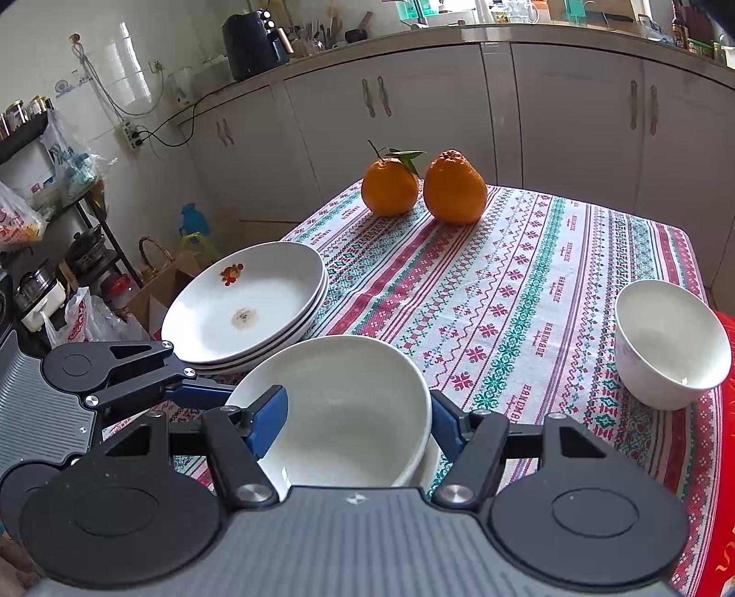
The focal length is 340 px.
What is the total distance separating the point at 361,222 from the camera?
478 millimetres

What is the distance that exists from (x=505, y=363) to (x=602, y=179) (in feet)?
2.951

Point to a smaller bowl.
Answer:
[671,345]

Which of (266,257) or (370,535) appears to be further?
(266,257)

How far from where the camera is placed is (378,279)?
0.367m

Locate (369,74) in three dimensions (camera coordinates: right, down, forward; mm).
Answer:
(44, -785, 915)

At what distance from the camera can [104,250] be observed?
4.060 feet

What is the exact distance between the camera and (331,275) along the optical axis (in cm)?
39.5

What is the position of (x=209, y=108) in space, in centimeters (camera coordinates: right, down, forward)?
(-71.0, -100.4, 132.9)

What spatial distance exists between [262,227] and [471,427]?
1828 millimetres

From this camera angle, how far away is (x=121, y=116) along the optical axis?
122.1 cm

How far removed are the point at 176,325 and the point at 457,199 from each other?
351mm

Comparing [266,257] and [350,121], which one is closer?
[266,257]

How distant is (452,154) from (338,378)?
318 millimetres

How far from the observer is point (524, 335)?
0.879 ft

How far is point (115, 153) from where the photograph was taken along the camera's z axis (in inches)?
50.19

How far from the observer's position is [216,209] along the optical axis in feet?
6.044

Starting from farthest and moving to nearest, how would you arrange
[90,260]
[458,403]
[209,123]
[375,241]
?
1. [209,123]
2. [90,260]
3. [375,241]
4. [458,403]
